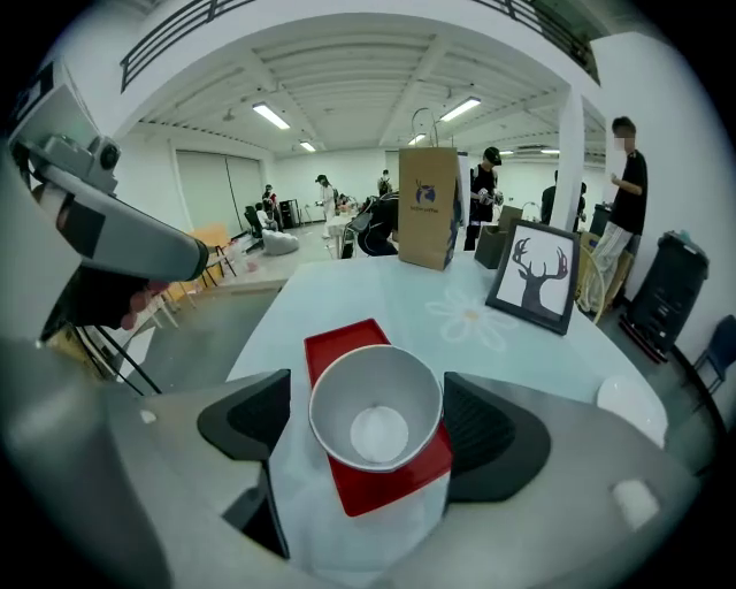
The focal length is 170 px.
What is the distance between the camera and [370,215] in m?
1.49

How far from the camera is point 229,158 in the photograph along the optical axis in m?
3.02

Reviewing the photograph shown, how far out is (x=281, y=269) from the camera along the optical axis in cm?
285.6

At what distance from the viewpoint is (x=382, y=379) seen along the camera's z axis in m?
0.11

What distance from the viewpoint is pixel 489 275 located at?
0.38m

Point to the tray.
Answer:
(346, 346)

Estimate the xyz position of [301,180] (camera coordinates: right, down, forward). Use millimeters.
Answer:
(-1992, -3396, 4601)

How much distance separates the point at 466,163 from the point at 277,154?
6.30 m

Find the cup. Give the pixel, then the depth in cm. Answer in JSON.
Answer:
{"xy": [376, 406], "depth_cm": 11.2}

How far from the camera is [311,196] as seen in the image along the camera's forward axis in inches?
189.02

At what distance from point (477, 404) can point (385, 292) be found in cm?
29.3

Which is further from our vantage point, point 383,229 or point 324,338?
point 383,229

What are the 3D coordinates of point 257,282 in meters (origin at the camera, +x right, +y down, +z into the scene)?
(-1.742, -0.140, 2.484)

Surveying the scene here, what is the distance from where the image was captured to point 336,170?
15.020ft

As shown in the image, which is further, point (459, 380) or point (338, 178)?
point (338, 178)

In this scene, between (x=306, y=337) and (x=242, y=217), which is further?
(x=242, y=217)

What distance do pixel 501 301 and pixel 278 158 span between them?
21.147 feet

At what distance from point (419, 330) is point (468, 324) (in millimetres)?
81

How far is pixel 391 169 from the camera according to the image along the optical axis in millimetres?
4594
